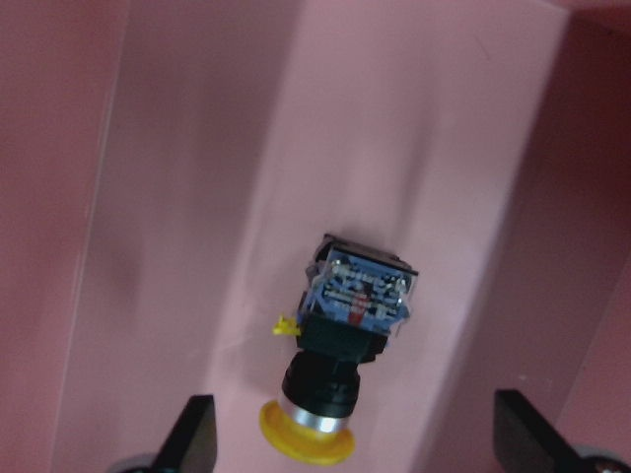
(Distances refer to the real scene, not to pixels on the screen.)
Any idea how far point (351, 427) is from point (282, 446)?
Around 0.050 m.
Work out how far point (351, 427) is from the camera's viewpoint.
Around 0.202 m.
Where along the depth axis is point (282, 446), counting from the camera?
Around 0.161 m.
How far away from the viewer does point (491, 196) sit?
Around 0.182 m.
